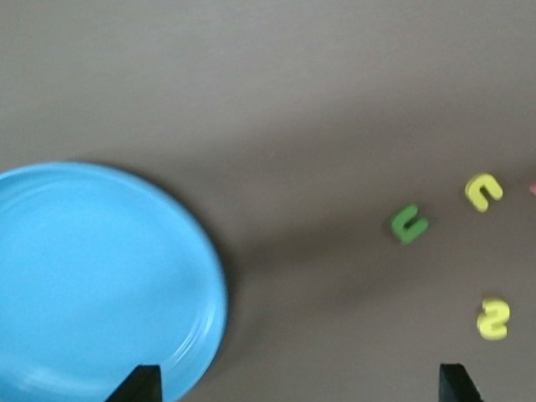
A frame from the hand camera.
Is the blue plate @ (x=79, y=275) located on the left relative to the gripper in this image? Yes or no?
Yes

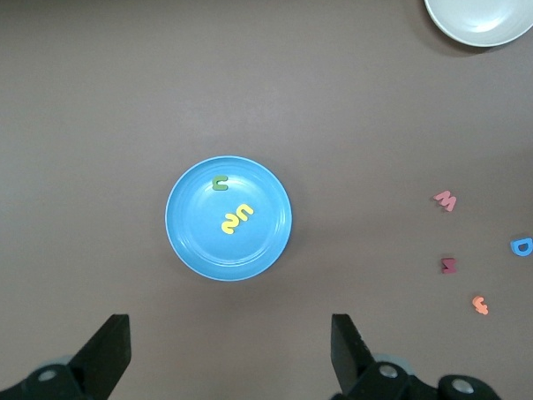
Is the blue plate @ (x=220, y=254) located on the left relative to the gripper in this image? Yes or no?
Yes

